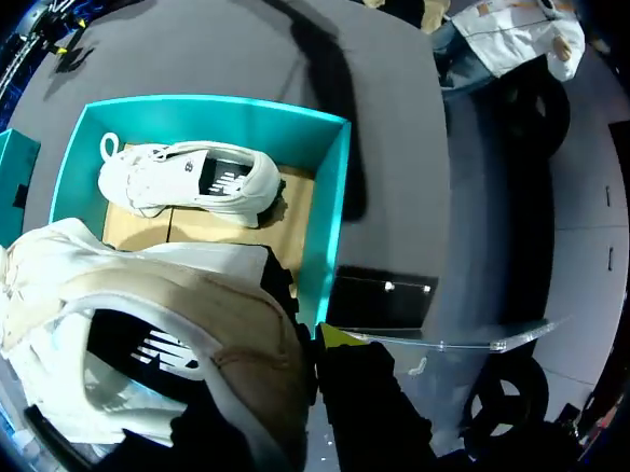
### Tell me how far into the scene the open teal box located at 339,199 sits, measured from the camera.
The z-distance from the camera to the open teal box located at 339,199 is 8.5 inches.

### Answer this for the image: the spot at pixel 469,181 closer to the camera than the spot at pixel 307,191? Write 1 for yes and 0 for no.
0

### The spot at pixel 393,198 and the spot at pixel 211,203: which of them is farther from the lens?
Comparing the spot at pixel 211,203 and the spot at pixel 393,198, the more distant object is the spot at pixel 393,198.

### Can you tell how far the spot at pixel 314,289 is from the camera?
The distance from the camera to the spot at pixel 314,289 is 9.4 inches.

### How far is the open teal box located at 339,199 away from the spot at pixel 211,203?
In the real scene, the open teal box located at 339,199 and the spot at pixel 211,203 are separated by 5.4 inches, point to point.

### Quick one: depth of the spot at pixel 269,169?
The z-distance from the camera to the spot at pixel 269,169 is 8.8 inches.

